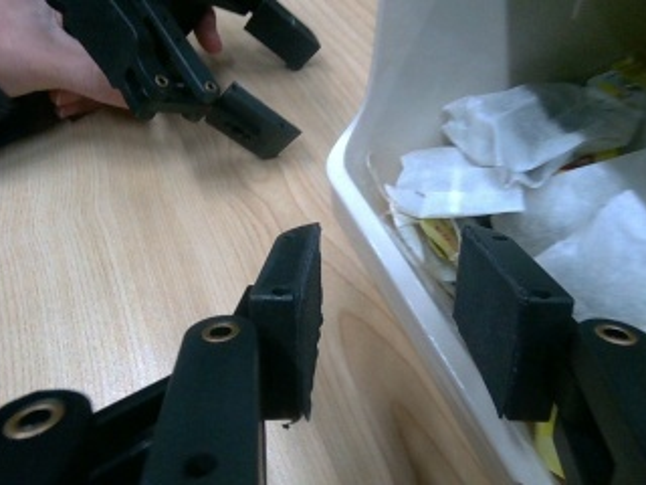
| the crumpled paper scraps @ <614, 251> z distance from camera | 0.110 m |
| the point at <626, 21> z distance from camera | 0.141 m |
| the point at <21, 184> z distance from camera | 0.225 m |
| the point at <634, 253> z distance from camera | 0.107 m |
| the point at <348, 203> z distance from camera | 0.139 m |
